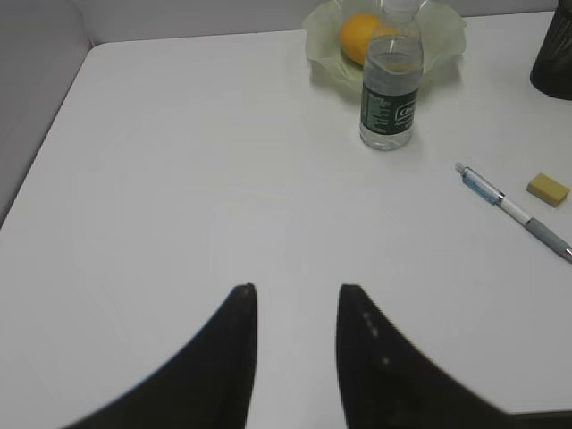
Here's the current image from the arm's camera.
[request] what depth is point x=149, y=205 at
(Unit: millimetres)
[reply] 469 mm.
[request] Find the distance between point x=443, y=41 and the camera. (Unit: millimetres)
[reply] 579 mm.
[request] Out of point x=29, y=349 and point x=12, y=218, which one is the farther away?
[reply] Point x=12, y=218.
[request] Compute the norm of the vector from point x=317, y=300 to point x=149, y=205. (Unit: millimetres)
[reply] 210 mm.
